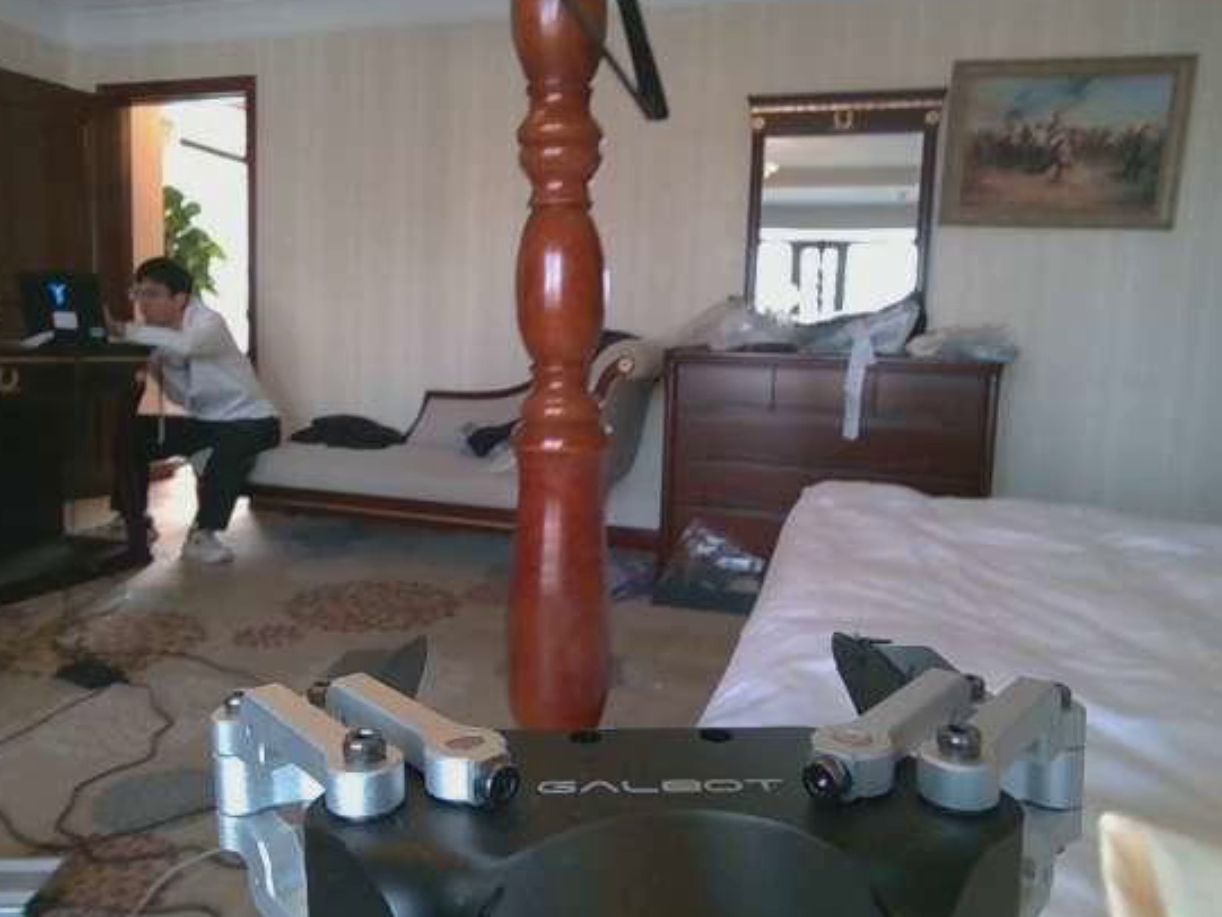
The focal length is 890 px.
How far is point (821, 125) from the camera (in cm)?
351.9
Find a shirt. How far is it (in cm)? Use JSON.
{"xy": [206, 378], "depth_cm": 353.1}
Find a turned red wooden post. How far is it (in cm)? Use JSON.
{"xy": [559, 577], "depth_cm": 78.3}
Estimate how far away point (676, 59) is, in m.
3.690
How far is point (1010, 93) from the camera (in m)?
3.350
